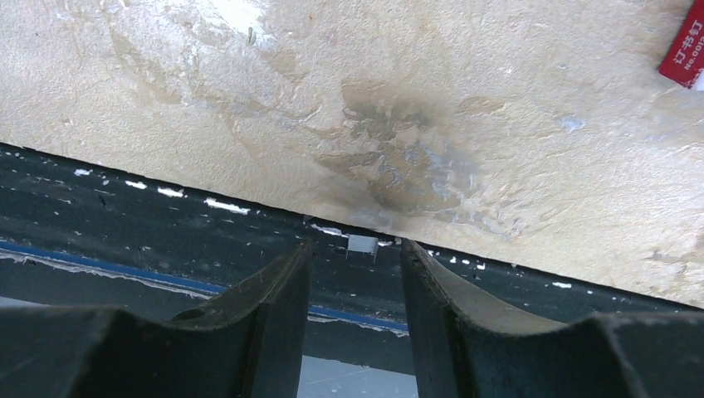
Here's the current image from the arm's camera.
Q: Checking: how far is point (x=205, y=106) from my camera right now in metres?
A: 0.123 m
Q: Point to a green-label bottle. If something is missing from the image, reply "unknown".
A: unknown
